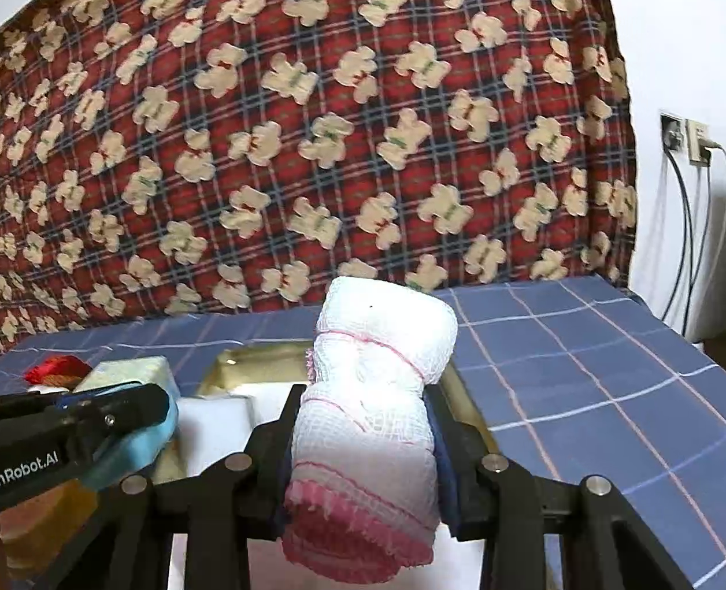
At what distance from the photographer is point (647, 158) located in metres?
0.452

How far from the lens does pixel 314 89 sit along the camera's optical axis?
1.348ft

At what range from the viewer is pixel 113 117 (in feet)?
1.261

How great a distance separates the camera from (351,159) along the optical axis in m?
0.457

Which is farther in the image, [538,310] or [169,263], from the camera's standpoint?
[169,263]

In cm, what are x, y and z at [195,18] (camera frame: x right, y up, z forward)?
(-24.0, 39.8, 35.0)

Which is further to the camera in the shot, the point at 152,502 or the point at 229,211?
the point at 229,211

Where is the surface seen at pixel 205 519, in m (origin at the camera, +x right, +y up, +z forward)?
(-0.031, -0.044, 0.054)

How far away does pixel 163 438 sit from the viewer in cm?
14.2

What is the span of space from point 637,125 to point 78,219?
0.966m

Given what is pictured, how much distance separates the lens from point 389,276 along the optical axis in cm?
52.4

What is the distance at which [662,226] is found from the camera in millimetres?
488

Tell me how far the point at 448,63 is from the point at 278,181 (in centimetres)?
29.0

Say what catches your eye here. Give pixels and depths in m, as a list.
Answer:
- rolled white-and-pink towel [371,401]: 0.100 m

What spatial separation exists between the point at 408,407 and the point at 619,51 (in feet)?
2.020

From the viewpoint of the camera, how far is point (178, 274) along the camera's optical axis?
497 millimetres

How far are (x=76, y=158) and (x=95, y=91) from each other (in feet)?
0.374

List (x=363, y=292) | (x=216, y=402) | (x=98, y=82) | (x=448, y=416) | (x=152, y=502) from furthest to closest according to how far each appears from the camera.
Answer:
1. (x=98, y=82)
2. (x=216, y=402)
3. (x=363, y=292)
4. (x=448, y=416)
5. (x=152, y=502)
